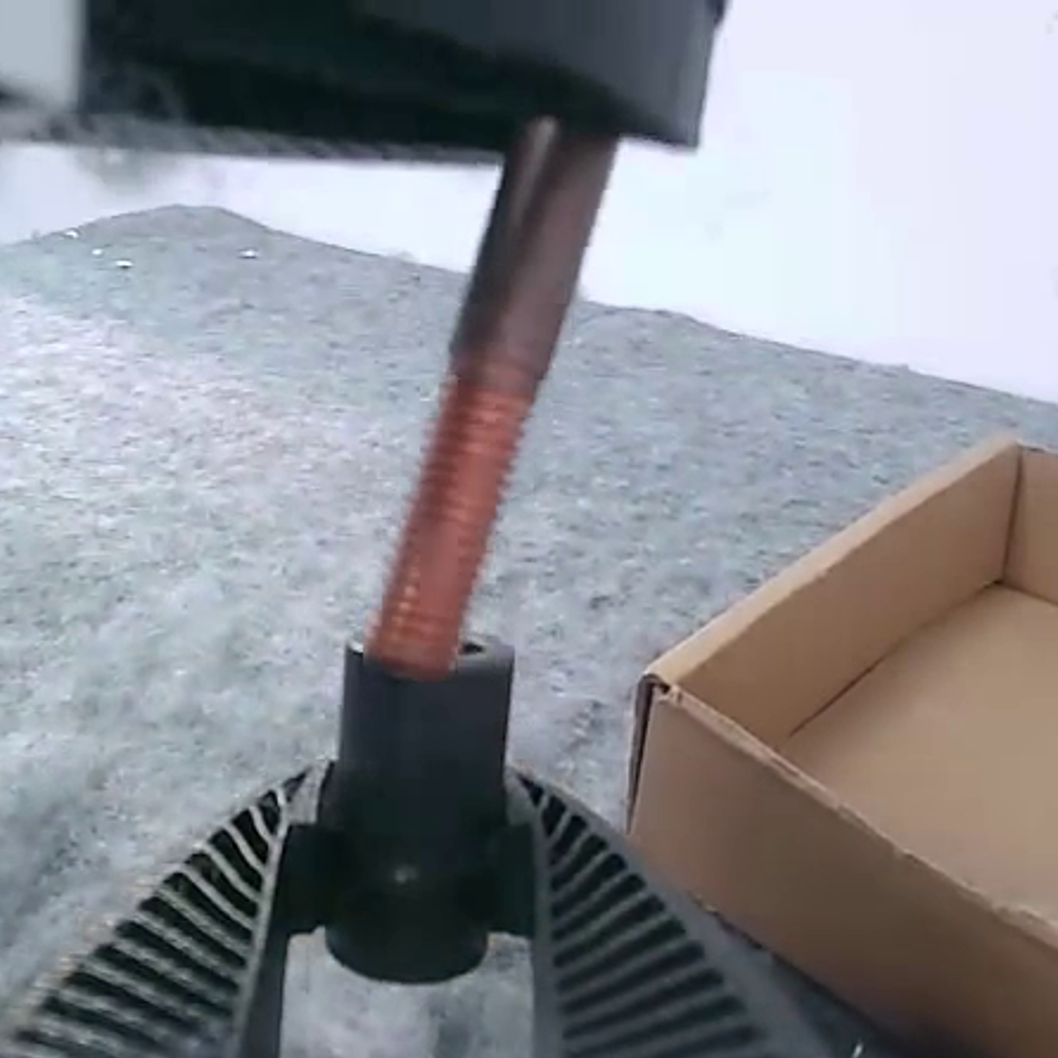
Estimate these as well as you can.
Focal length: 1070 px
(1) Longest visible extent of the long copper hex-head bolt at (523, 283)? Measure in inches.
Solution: Somewhere around 2.0 inches.
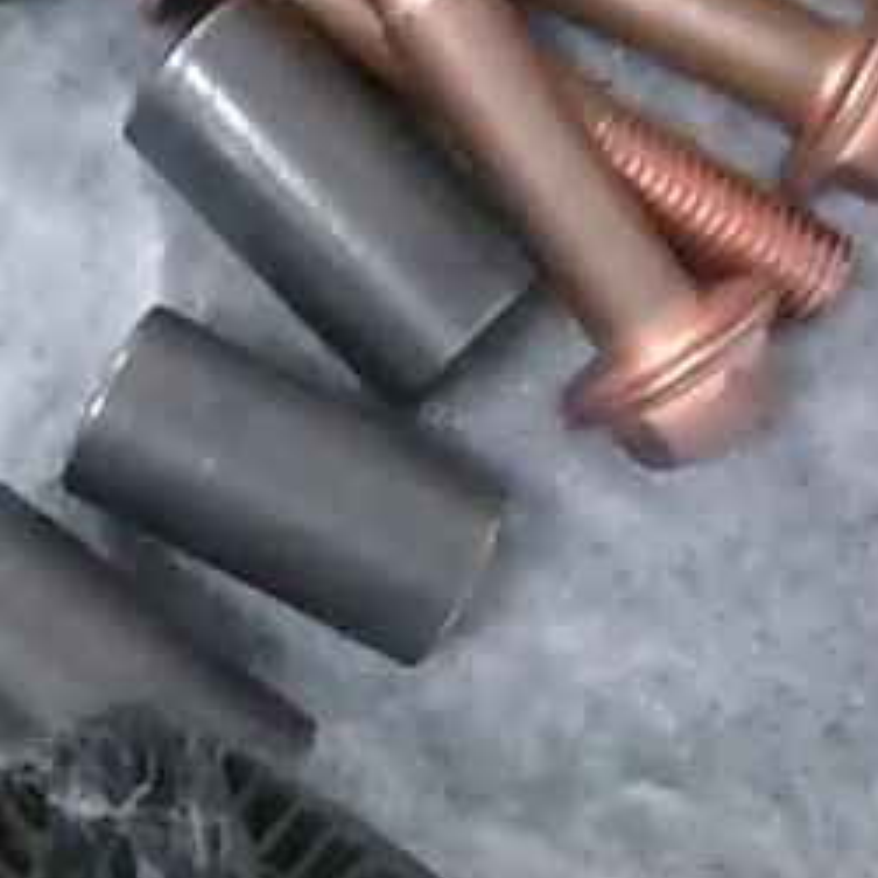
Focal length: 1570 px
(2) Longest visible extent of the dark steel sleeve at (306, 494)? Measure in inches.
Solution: Somewhere around 1.4 inches.
